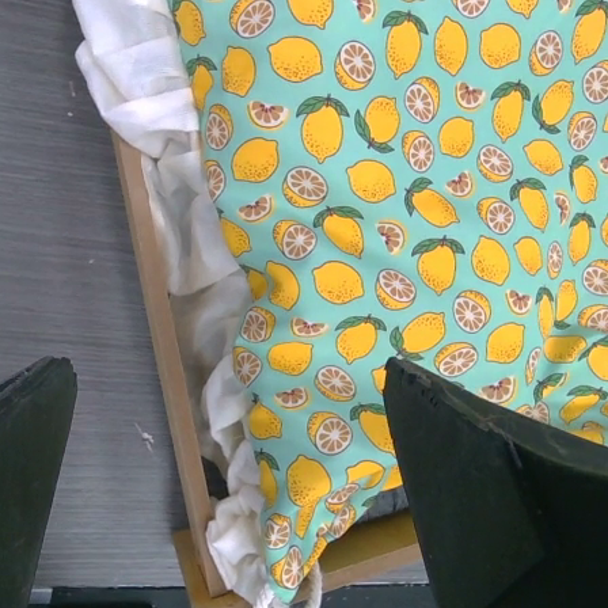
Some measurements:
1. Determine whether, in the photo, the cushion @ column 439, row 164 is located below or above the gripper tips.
above
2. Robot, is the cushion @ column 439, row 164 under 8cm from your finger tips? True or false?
false
